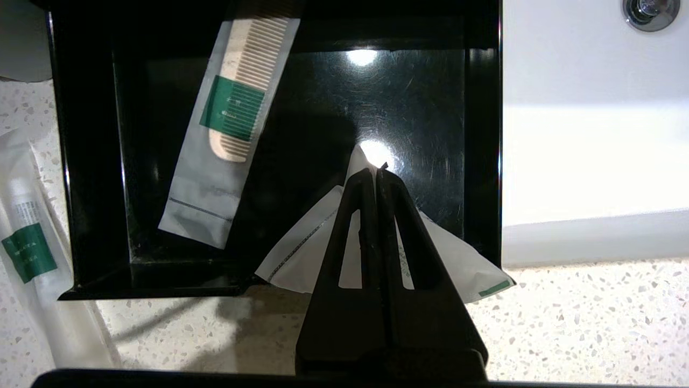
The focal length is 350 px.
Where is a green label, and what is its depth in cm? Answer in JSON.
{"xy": [27, 243], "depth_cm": 19.4}
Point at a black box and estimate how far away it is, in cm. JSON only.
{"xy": [92, 162], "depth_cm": 17.5}
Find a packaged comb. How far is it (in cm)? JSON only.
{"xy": [231, 124], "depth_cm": 18.9}
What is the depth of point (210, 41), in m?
0.188
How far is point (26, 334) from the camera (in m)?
0.207
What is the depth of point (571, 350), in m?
0.214
